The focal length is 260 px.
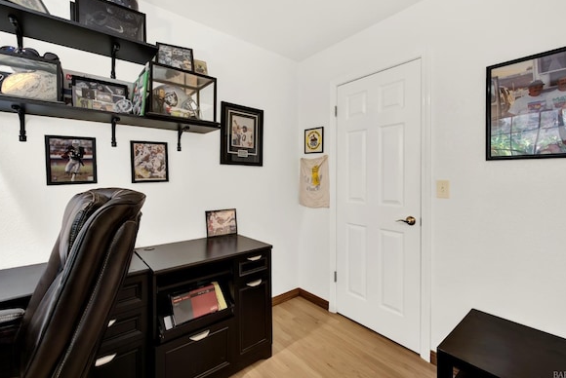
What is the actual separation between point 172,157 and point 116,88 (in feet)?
1.85

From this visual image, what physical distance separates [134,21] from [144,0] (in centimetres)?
37

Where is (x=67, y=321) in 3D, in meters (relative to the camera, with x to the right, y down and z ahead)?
(-0.50, 0.31, 0.60)

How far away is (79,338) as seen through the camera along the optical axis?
24.3 inches

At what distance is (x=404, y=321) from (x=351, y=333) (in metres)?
0.43

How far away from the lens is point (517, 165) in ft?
5.02

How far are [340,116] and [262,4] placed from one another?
1.08 m

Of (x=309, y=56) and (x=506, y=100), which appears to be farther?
(x=309, y=56)

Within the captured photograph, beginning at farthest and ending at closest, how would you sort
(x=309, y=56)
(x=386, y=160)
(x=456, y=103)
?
(x=309, y=56) → (x=386, y=160) → (x=456, y=103)

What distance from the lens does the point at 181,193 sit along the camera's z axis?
2.01 m

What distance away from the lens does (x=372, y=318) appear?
2229 millimetres

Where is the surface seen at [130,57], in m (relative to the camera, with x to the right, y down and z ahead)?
(-1.00, -0.86, 1.67)

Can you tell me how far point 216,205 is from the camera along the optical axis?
7.23 ft

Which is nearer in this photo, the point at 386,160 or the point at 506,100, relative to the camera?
the point at 506,100

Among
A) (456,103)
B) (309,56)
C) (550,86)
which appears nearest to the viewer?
(550,86)

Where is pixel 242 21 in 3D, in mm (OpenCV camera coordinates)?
(-327, -1343, 2071)

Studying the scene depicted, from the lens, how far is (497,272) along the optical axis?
1.63 m

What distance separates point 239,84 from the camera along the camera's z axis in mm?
2340

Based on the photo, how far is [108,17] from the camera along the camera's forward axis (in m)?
1.45

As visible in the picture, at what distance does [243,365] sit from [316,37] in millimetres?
2628

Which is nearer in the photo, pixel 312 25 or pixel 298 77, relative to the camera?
pixel 312 25

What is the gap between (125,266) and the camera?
692 millimetres

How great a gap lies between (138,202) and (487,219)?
6.20ft
